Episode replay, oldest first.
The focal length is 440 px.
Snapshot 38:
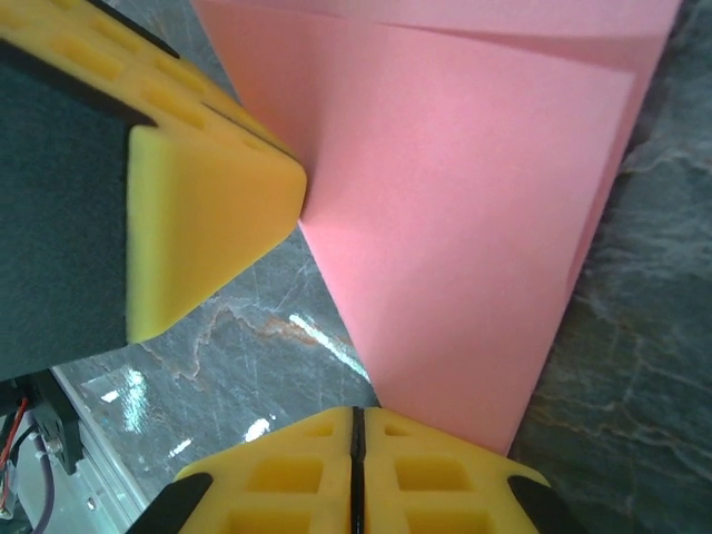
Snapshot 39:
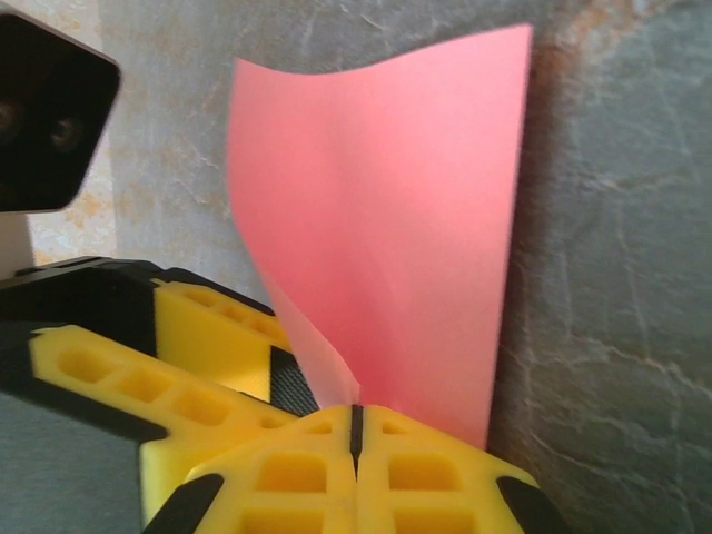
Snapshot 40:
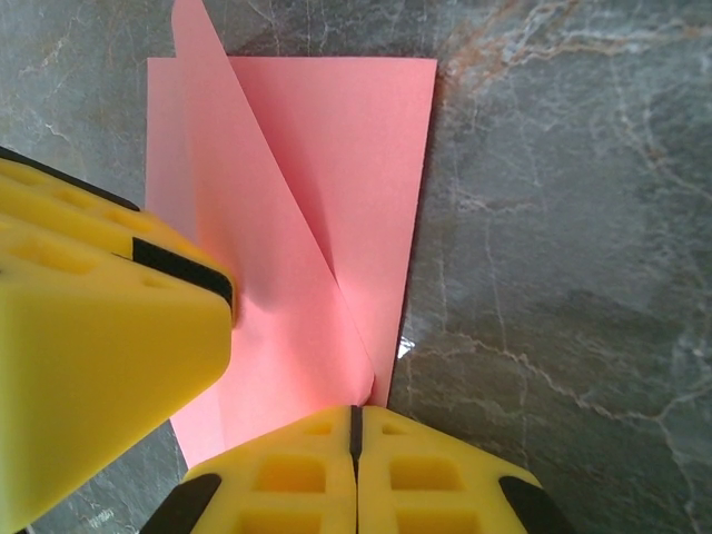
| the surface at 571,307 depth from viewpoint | 6 cm |
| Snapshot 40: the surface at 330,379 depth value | 9 cm |
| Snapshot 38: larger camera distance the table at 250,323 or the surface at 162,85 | the table at 250,323 |
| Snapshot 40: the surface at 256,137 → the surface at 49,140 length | 14 cm |
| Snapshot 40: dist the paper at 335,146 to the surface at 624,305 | 6 cm |
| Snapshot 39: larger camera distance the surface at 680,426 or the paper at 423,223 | the paper at 423,223 |
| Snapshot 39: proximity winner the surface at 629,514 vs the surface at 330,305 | the surface at 629,514 |
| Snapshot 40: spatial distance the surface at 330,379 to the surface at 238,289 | 3 cm |
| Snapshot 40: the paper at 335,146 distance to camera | 9 cm |
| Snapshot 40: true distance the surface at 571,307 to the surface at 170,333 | 6 cm |
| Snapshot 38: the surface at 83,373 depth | 25 cm |
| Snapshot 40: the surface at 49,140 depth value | 18 cm |
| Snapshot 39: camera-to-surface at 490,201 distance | 8 cm |
